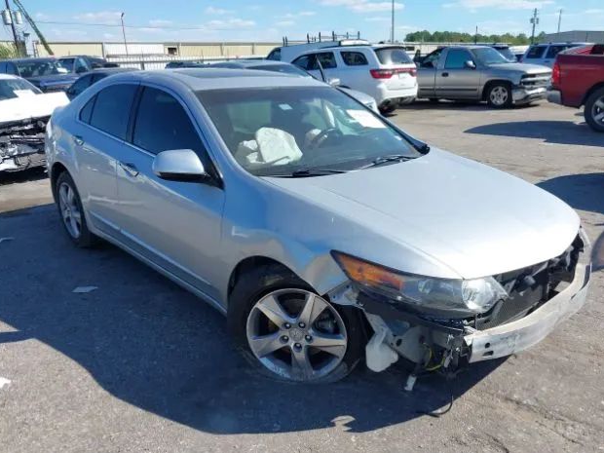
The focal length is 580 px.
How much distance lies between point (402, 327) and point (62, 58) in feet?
62.2

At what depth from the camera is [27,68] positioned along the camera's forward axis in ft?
54.9

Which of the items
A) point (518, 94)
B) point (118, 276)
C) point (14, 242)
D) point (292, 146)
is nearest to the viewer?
point (292, 146)

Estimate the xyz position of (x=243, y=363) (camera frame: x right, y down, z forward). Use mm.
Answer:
(-348, 811, 3402)

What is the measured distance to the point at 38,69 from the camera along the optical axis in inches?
662

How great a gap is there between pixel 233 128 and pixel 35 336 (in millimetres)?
1890

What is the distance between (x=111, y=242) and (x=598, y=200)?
5335mm

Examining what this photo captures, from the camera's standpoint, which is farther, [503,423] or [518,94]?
[518,94]

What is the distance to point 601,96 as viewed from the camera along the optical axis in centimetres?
1133

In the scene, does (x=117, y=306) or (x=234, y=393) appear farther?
(x=117, y=306)

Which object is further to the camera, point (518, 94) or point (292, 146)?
point (518, 94)

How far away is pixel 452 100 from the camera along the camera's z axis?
18070 mm

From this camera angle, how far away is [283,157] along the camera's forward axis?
11.8 feet

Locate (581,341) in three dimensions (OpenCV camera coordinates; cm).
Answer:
(173, 71, 357)

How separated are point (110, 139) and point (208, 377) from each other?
7.10ft

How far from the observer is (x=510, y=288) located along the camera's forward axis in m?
2.77

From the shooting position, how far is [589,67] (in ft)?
36.8

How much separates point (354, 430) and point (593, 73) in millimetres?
10752

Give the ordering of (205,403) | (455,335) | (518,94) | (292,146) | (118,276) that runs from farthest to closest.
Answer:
(518,94) → (118,276) → (292,146) → (205,403) → (455,335)

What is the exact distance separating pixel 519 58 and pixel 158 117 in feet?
75.1

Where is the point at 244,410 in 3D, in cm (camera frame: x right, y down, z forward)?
(-30, 96, 299)

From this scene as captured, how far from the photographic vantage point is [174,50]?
48837mm

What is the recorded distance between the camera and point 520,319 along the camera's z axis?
284 cm
